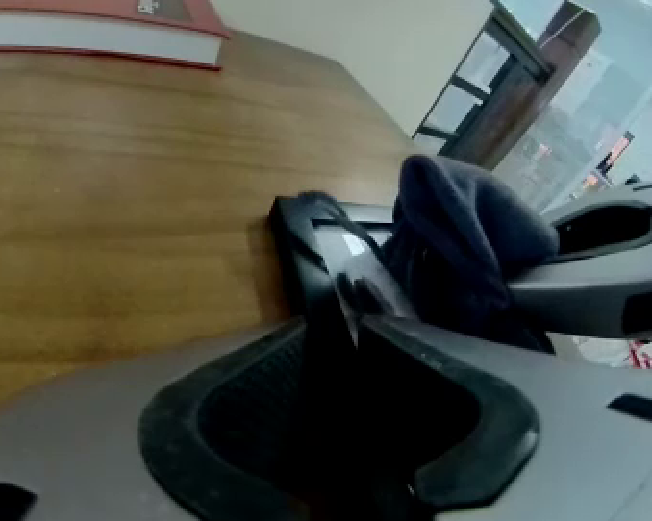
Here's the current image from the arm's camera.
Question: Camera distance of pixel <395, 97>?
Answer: Maybe 0.523m.

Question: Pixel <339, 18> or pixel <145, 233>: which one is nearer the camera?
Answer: The nearer one is pixel <145, 233>.

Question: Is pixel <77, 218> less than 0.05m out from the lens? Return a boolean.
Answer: False

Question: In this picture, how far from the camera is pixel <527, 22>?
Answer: The depth is 1.915m.

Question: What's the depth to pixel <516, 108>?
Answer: Roughly 0.885m.

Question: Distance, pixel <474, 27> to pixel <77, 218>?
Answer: Roughly 0.697m in a straight line.

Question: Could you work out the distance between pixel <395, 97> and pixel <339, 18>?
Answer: About 0.223m apart.

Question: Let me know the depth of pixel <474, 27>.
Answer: It's about 0.427m away.

